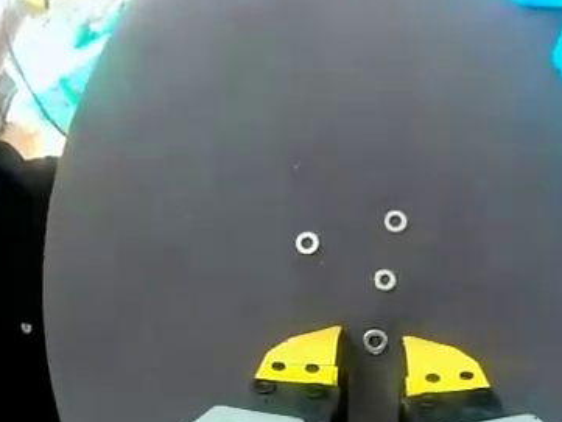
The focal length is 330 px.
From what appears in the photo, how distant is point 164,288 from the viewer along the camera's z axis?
0.505ft

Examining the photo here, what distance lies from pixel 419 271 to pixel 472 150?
65mm

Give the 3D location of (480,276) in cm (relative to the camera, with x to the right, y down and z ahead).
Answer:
(7.9, 2.9, 11.6)

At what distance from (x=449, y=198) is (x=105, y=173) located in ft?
0.661

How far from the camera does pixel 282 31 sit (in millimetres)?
197

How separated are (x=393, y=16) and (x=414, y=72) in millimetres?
55

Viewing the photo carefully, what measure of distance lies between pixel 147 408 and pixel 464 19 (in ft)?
0.971

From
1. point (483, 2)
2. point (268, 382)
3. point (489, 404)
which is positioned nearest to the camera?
point (489, 404)

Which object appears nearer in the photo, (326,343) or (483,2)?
(326,343)

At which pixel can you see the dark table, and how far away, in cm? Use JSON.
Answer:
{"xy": [223, 106], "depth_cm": 18.4}

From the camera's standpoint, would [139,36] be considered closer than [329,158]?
No

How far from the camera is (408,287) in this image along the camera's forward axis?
12.4 centimetres

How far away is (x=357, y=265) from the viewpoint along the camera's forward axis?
0.435 ft

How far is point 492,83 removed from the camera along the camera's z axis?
144mm

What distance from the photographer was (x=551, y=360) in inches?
3.65

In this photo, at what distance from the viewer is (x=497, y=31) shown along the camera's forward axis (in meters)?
0.156

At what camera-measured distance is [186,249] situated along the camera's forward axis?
157 mm

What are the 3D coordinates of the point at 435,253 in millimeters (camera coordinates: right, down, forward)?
(62, 18, 125)
